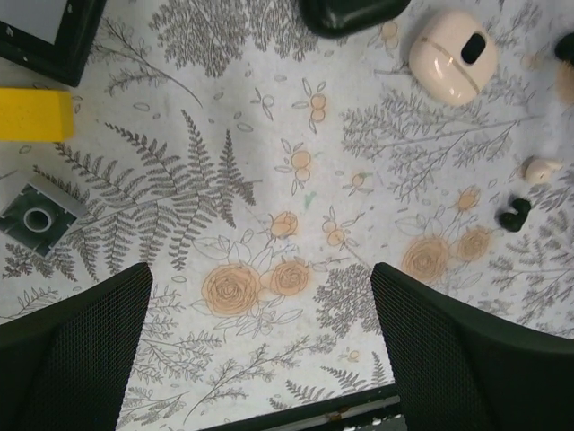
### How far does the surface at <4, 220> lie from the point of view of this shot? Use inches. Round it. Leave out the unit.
8

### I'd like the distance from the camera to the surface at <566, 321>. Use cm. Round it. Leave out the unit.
36

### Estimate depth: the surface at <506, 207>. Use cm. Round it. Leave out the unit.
30

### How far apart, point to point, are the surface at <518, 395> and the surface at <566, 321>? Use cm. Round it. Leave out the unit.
37

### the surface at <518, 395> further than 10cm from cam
no

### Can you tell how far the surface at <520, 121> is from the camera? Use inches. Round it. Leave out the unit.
11

